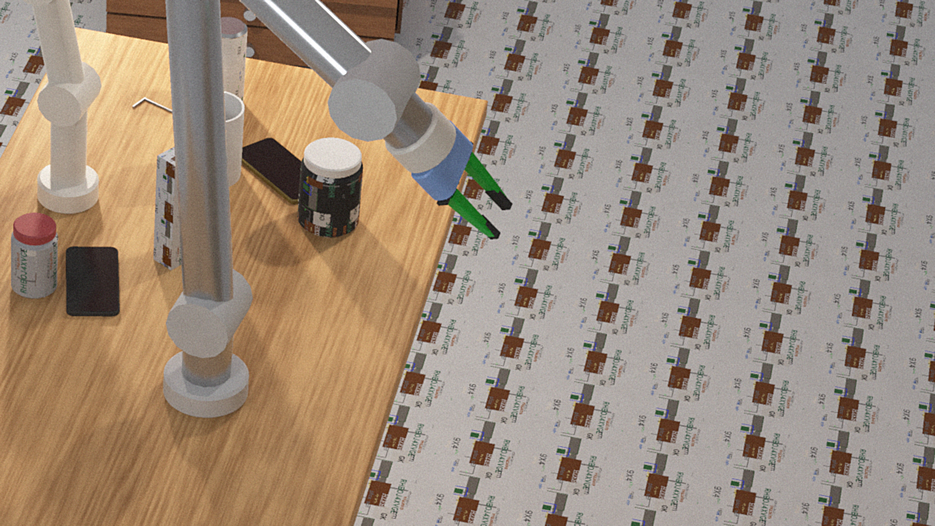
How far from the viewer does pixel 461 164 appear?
12.252 feet

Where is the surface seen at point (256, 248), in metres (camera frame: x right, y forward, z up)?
(-0.285, 4.356, 0.019)

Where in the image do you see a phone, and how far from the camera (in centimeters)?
(274, 166), 449.7 centimeters

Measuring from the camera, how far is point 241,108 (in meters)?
4.433

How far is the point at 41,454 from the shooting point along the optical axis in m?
3.981

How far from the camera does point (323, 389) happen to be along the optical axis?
413.1cm

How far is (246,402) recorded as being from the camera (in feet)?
13.437

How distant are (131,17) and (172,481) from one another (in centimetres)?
247.8

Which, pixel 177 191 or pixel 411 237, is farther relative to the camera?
pixel 411 237

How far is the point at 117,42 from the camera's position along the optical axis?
15.502 feet

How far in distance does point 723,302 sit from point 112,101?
1.635 metres

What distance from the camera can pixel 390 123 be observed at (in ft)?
11.877

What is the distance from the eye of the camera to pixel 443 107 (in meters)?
4.665

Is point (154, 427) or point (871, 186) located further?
point (871, 186)

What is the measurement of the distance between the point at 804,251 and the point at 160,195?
206.3 centimetres

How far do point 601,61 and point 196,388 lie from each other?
101.06 inches

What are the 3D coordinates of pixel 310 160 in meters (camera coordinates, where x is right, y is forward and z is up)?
(-0.212, 4.332, 0.138)

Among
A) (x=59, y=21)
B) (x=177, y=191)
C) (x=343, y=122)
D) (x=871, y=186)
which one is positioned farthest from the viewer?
(x=871, y=186)
